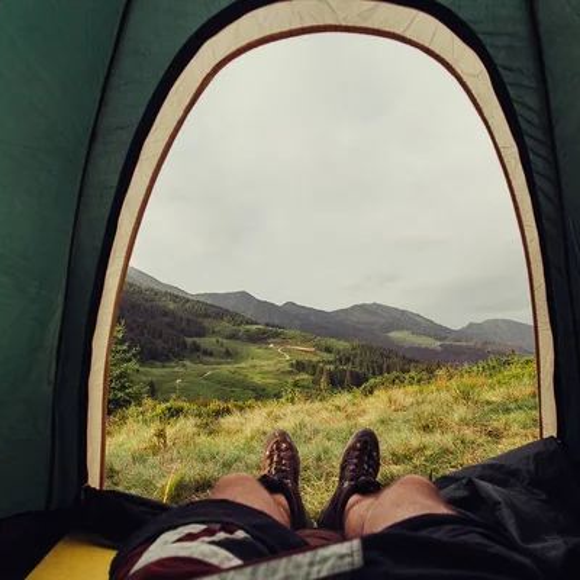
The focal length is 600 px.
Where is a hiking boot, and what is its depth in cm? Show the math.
Pixel: (353, 477)
Edge pixels: (329, 528), (374, 434)
Apparent size = sqrt((374 - 329)^2 + (528 - 434)^2) = 104 px
Physical size: about 26.0 cm
Depth = focal length * physical size / apparent size = 600 * 26.0 / 104 = 150.0 cm
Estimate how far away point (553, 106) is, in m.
1.42
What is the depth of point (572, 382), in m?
1.48
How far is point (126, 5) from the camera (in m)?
1.37
